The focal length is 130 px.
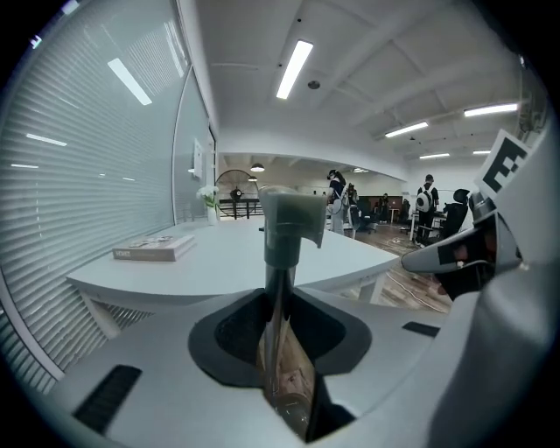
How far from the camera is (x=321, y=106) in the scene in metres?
2.711

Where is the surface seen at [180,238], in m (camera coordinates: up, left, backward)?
(-0.047, 0.336, -0.402)

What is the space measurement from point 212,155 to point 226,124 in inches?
36.36

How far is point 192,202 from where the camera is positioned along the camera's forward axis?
130.9 cm

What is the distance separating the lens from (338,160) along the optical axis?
337.7 cm

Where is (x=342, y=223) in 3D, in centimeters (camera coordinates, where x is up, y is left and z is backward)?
(2.9, -122.8, -230.2)

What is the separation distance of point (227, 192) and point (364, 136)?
4595mm

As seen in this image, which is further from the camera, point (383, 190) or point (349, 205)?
point (383, 190)

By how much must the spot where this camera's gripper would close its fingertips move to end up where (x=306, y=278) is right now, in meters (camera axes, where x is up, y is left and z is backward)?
(-0.054, -0.052, -0.138)

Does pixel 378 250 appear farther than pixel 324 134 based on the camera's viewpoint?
No

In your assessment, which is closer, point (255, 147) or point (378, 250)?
point (378, 250)

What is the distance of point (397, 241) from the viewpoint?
2.491 meters

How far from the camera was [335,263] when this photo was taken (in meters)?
0.304

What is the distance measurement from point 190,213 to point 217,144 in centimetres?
222.0

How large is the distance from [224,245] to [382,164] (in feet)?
18.747

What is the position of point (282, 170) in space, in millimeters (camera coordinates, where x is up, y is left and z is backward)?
(1884, -189, -4301)

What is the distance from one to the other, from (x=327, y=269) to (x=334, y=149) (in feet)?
13.322

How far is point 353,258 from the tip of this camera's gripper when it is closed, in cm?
29.7

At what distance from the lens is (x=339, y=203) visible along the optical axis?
7.225 ft

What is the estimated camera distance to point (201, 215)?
161.2 centimetres

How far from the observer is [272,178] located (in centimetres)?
431.7

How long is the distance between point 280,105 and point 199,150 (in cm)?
270.1

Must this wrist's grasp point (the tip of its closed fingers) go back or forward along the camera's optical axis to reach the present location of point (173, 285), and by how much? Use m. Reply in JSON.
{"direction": "forward", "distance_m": 0.096}

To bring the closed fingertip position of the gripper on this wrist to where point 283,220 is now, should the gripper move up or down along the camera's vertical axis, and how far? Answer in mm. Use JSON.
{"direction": "up", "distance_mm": 56}

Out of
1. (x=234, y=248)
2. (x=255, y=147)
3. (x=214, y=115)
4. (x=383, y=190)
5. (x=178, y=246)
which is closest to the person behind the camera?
(x=178, y=246)

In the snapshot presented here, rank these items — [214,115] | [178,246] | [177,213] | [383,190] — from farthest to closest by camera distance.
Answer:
[383,190] > [214,115] > [177,213] > [178,246]

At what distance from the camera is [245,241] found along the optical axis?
0.497 metres
